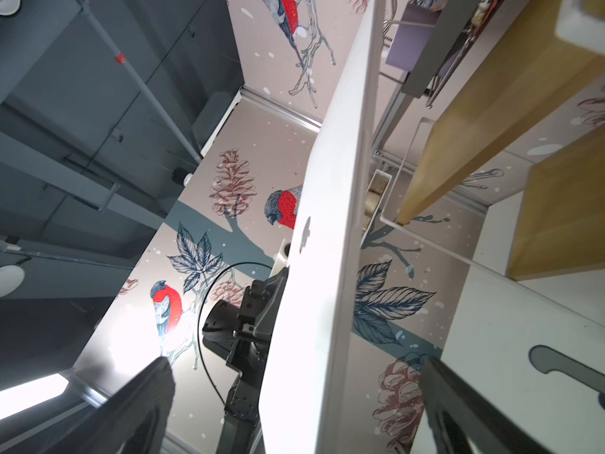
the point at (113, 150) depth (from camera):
2.40 meters
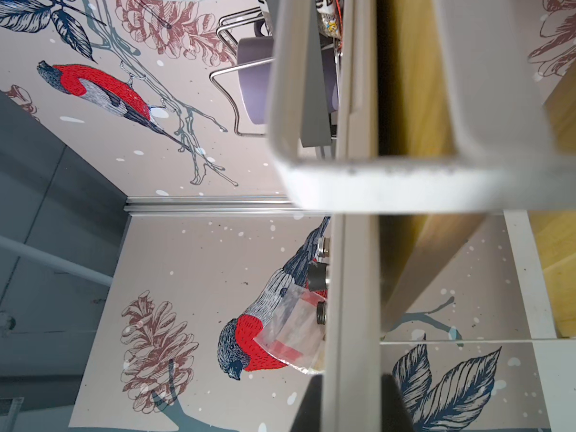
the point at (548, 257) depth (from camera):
0.27 meters
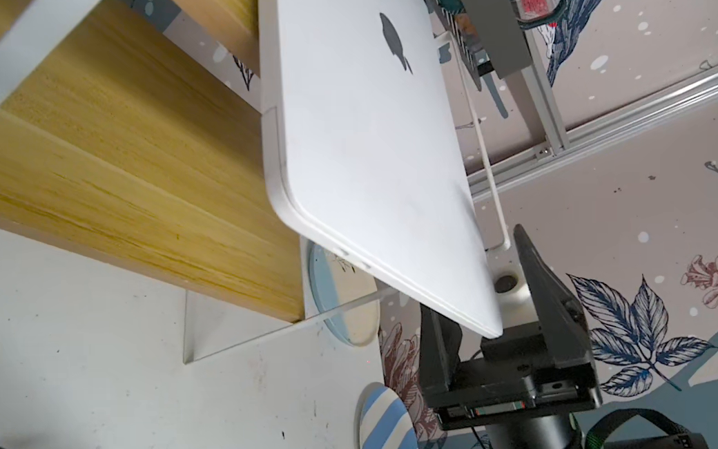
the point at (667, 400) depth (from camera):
0.67 meters
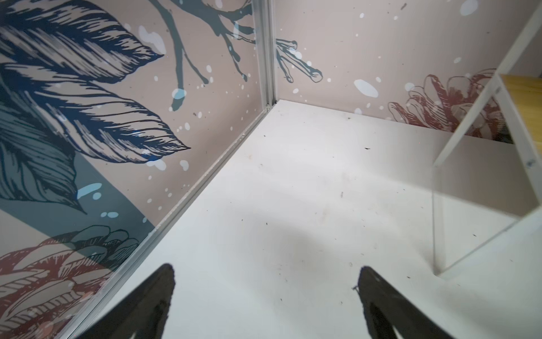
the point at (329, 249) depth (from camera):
0.28 meters
